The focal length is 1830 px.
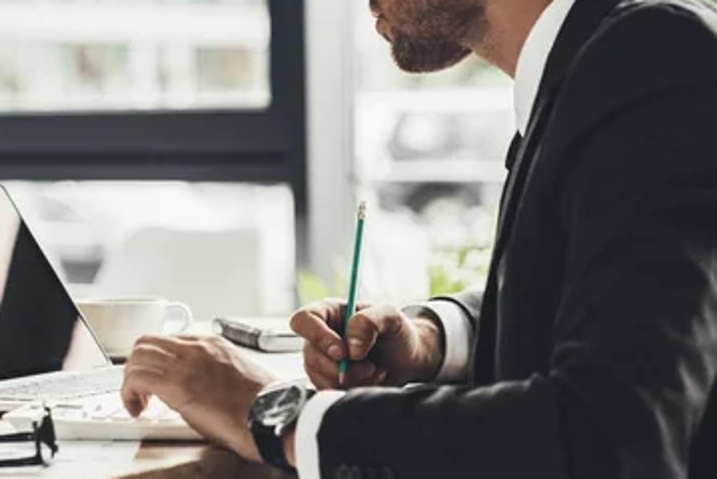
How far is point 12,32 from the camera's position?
14.2ft

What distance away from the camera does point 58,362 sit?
1953mm

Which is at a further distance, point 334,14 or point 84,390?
point 334,14

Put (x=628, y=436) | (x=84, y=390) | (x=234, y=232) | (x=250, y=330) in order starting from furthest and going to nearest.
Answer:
(x=234, y=232) → (x=250, y=330) → (x=84, y=390) → (x=628, y=436)

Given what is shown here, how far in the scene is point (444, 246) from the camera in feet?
11.7

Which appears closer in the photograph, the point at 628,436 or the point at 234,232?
the point at 628,436

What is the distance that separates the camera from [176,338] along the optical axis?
158 centimetres

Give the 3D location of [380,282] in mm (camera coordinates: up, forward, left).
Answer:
(-82, 3512, -42)

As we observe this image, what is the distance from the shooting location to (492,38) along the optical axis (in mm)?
1685

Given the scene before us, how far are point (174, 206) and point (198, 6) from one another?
18.1 inches

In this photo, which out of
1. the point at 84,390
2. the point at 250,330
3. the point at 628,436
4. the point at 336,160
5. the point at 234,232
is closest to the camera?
the point at 628,436

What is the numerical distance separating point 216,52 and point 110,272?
91cm

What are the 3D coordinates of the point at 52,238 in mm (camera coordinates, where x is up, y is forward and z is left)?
(2, 4232, 712)

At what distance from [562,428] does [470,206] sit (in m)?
2.50

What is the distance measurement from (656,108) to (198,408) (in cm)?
47

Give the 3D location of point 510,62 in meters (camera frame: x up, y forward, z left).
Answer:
(0.16, 1.69, -0.14)

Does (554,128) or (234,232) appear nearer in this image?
(554,128)

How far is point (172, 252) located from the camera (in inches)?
131

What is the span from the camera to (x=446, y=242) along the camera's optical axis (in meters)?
3.68

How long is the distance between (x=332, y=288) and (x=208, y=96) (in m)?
0.58

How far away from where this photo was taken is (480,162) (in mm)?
3759

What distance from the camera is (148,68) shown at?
13.7 feet

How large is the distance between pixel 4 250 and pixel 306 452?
678mm
